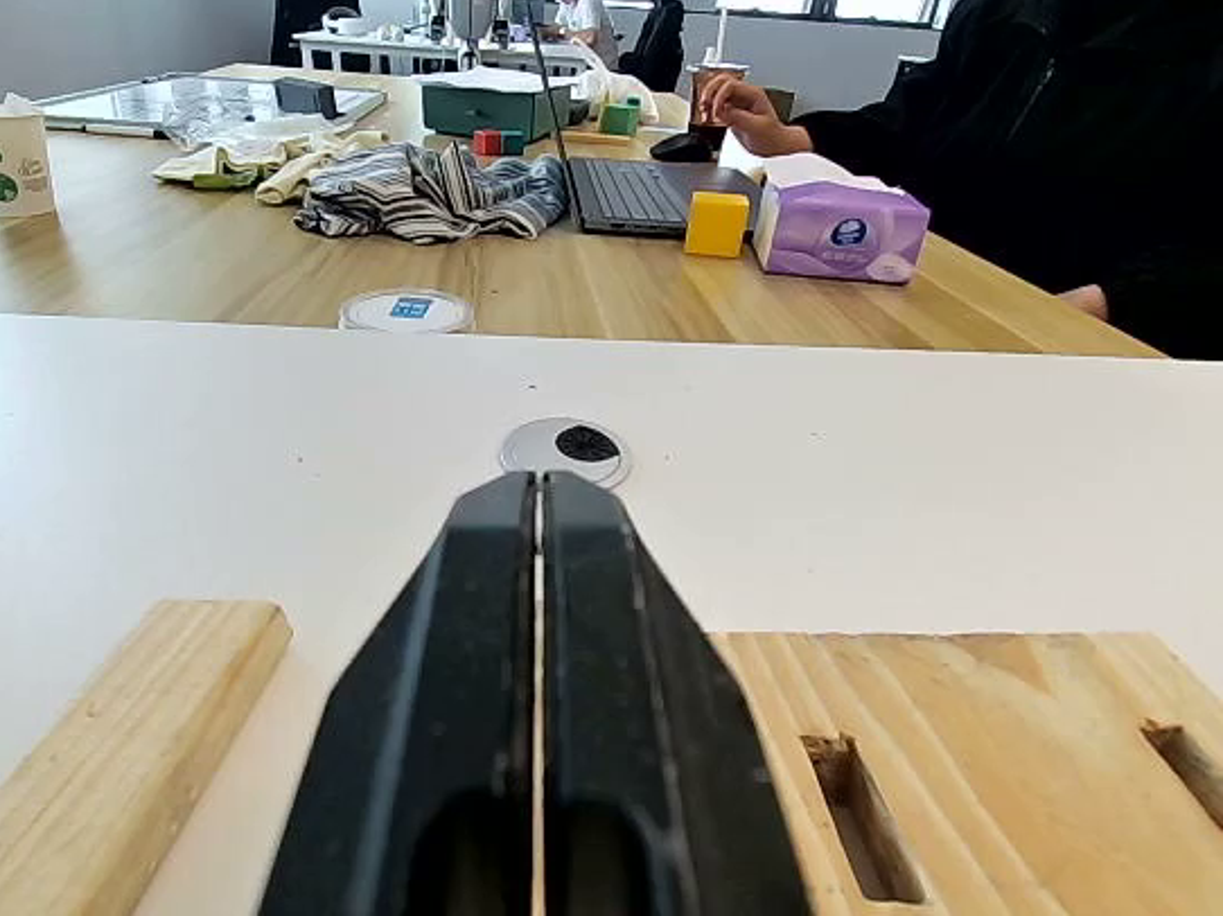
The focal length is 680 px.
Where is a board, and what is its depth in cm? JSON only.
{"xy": [77, 831], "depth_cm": 14.2}
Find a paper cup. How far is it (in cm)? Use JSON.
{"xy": [1, 138], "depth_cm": 54.8}
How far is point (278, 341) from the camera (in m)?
0.371
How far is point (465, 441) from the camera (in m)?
0.302
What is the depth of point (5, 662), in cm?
19.5
